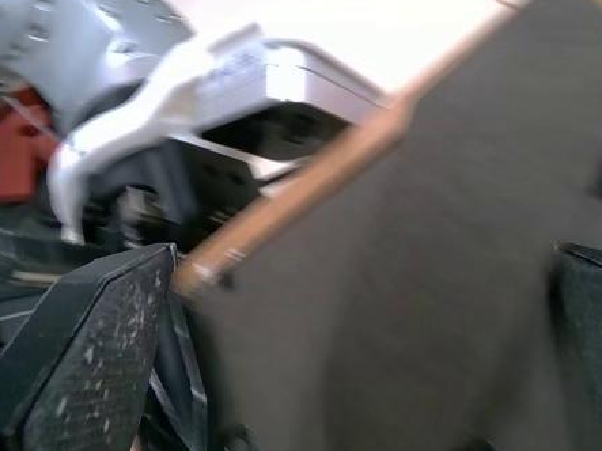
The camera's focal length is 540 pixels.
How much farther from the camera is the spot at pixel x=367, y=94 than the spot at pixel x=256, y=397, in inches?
1.1 inches

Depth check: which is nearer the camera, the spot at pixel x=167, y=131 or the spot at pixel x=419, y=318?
the spot at pixel x=419, y=318

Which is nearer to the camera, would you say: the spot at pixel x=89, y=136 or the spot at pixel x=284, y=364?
the spot at pixel x=284, y=364

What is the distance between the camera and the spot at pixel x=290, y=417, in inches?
4.5 inches

